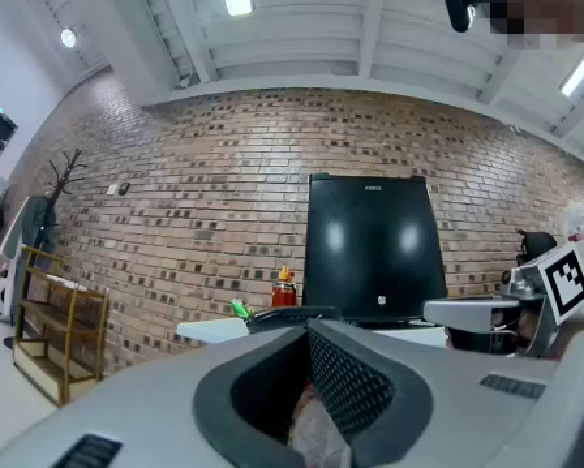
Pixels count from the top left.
What's the distance from my viewpoint to the spot at pixel (360, 189)?
Answer:
597 millimeters.
What's the distance between the spot at pixel (185, 174) and the spot at pixel (430, 164)?
Answer:
Roughly 1637 millimeters.
How far into the scene is the spot at pixel (333, 243), counting from the camera?
Answer:
I'd say 552 millimeters.
